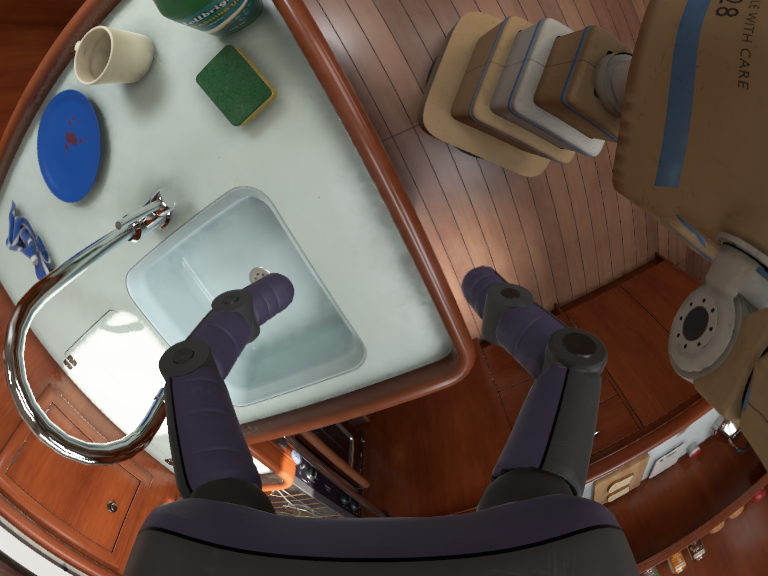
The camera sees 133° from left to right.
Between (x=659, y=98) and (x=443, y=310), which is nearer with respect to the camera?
(x=659, y=98)

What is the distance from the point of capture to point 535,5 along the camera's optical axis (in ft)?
2.92

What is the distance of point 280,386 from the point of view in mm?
621

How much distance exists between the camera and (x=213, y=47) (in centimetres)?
31.2

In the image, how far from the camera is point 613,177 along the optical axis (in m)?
0.33

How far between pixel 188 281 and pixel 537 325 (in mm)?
725

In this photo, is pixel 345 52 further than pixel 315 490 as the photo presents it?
Yes

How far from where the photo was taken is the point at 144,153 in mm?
374

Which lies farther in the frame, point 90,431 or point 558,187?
point 558,187

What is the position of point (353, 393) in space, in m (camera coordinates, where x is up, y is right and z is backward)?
(-0.198, -0.057, -0.595)

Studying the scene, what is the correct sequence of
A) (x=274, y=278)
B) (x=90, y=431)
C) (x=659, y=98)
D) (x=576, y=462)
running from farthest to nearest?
(x=90, y=431)
(x=659, y=98)
(x=274, y=278)
(x=576, y=462)

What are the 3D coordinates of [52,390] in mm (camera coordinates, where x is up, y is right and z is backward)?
(-282, -911, -544)

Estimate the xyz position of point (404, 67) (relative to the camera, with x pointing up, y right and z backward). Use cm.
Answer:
(83.7, 7.8, -105.7)

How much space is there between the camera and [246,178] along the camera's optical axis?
406mm

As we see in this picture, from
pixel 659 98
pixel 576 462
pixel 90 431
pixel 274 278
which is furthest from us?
pixel 90 431

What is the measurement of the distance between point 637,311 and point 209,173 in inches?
66.63

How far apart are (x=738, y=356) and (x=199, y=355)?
32.8cm

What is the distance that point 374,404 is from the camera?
555 mm

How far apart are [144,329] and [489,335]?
0.67 metres

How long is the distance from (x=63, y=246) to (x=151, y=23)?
0.46m

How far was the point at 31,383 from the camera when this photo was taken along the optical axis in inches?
19.36

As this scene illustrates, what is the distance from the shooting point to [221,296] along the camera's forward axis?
0.379ft

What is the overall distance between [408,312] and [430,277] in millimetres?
103
